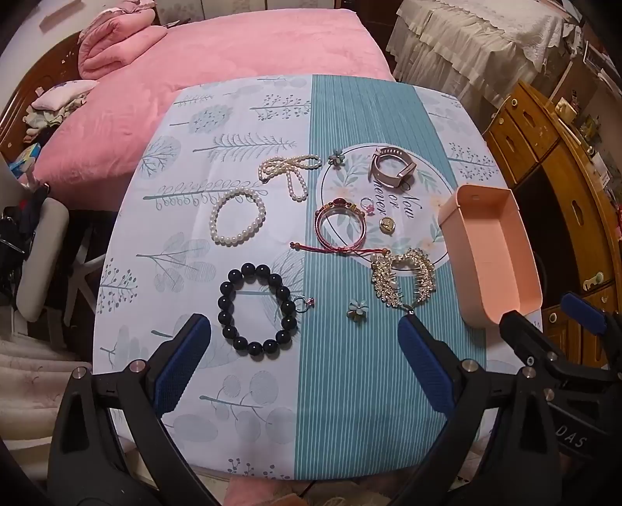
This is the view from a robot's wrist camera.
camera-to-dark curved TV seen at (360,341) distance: Can't see any dark curved TV
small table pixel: (272,389)
